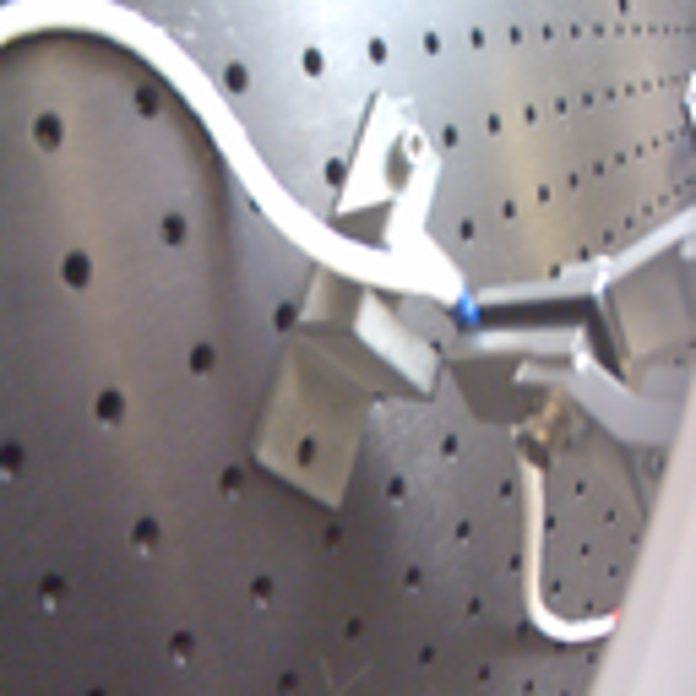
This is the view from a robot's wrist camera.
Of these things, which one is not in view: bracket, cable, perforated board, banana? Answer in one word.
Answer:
Banana
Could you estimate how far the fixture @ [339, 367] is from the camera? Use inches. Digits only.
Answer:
5.9
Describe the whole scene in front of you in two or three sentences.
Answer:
A dark metal board covered in a grid of round holes fills the background. A bent metal bracket is mounted on it, and a thick white cable curves in from the upper left and passes across it to a metallic gripper-like part on the right. A thinner pale cable or tube hangs below that part and bends to the right.
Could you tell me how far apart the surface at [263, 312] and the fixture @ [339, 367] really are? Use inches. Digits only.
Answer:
0.9
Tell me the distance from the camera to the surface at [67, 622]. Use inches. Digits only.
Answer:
4.5
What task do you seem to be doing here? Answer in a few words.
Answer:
Handling a cable near a bracket
